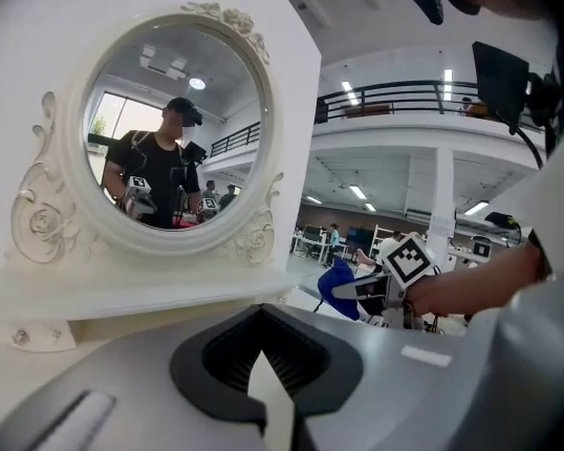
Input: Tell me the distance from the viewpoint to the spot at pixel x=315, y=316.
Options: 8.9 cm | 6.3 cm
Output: 8.9 cm
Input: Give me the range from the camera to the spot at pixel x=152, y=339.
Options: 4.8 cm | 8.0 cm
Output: 4.8 cm
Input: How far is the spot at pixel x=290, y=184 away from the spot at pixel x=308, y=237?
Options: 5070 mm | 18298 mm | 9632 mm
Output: 5070 mm
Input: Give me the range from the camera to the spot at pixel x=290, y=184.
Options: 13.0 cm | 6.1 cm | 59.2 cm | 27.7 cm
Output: 59.2 cm
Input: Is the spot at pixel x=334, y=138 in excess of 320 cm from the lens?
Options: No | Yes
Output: No
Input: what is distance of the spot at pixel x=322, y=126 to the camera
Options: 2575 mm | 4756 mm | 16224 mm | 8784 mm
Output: 2575 mm
